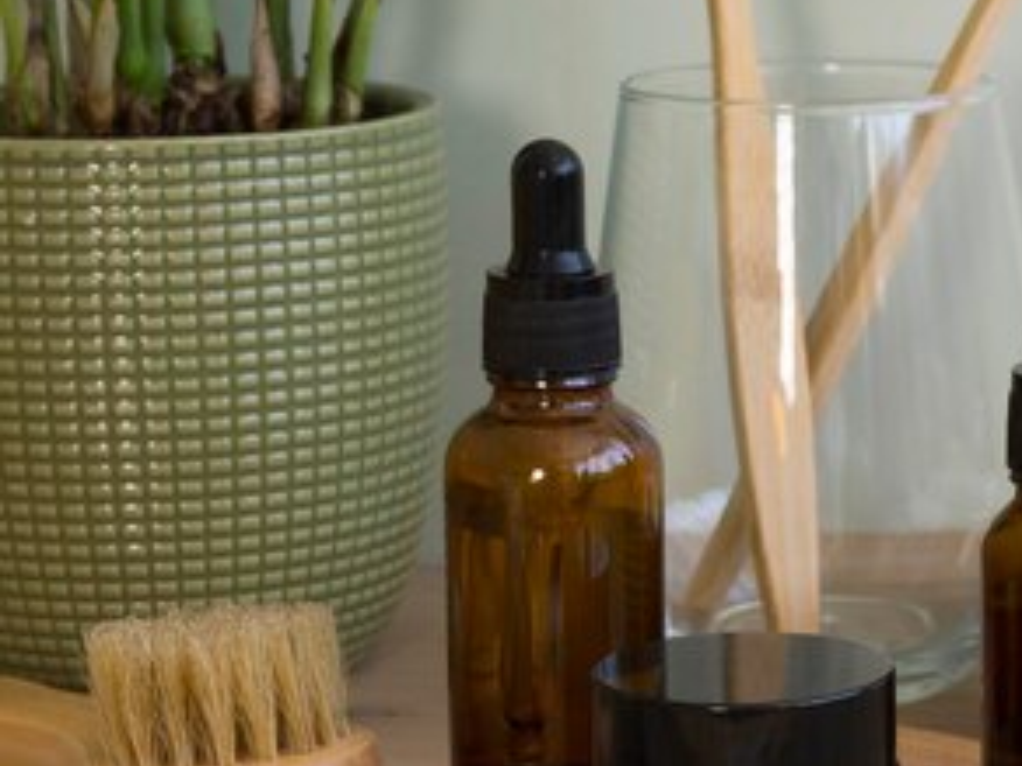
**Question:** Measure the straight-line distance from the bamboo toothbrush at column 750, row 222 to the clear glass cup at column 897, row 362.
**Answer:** ~4.7cm

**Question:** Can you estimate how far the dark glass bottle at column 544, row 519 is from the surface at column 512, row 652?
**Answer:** ~2.4cm

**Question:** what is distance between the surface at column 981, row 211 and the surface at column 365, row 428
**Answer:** ~13.0cm

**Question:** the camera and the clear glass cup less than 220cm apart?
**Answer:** yep

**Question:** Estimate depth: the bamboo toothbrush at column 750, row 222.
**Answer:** ~86.6cm

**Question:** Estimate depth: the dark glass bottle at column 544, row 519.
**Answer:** ~81.8cm

